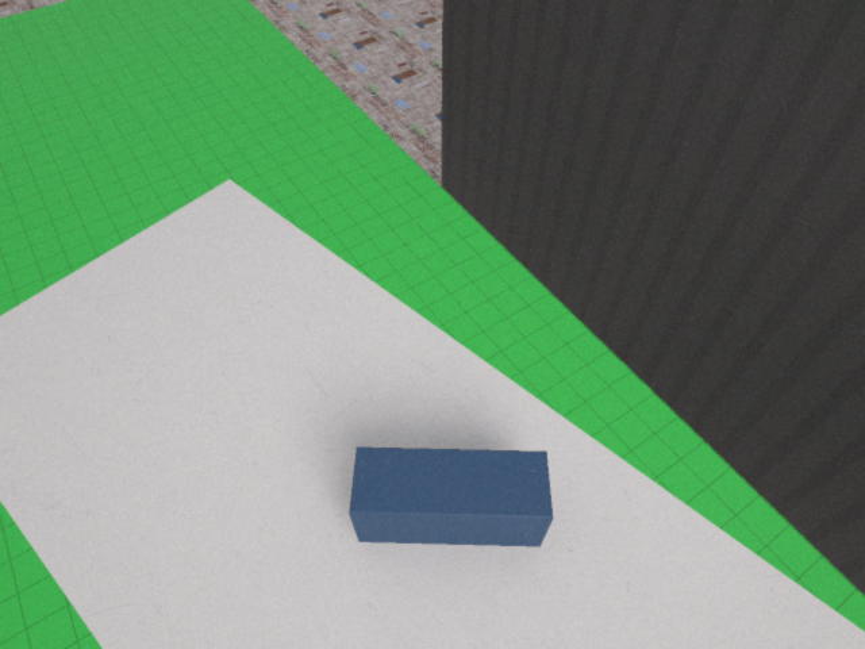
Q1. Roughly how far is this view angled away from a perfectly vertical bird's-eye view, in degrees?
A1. 37

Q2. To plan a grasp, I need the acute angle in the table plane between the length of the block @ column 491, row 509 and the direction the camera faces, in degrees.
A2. 88

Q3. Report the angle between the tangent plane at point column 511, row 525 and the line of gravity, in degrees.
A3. 0

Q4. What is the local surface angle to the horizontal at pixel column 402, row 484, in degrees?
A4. 0

